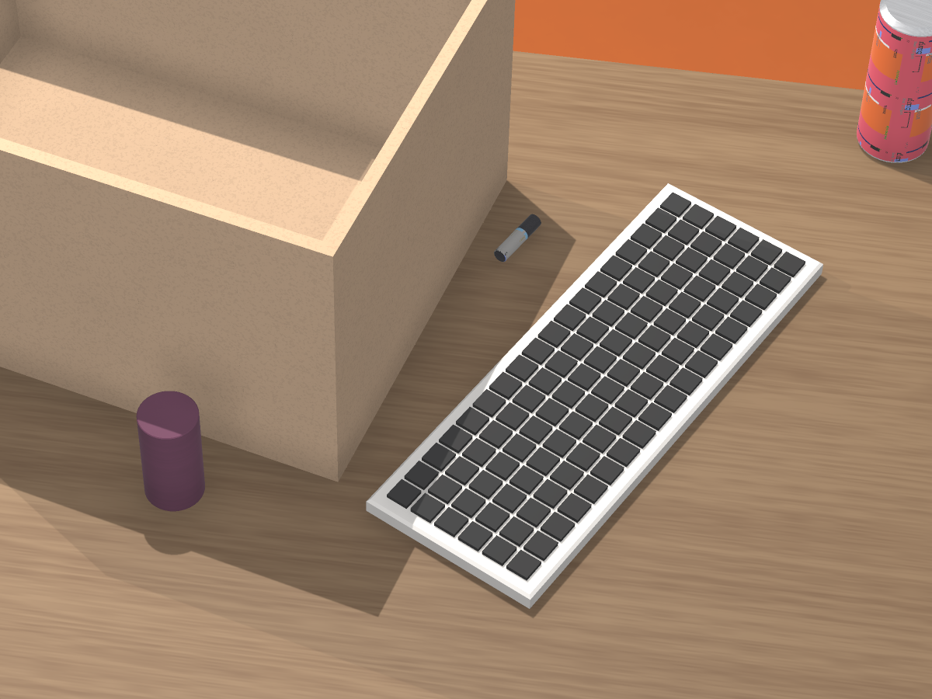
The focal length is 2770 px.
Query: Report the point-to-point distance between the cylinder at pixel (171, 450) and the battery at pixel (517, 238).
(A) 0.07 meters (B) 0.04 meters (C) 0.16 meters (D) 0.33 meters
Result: D
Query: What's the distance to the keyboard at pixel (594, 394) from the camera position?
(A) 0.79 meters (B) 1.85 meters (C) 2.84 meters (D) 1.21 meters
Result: B
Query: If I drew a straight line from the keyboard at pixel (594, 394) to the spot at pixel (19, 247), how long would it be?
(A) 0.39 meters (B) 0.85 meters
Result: A
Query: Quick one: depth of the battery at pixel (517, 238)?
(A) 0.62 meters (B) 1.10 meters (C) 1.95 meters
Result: C
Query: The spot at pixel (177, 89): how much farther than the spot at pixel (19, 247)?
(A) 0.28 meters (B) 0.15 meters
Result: A
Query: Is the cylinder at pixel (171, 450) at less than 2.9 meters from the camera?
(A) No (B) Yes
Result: B
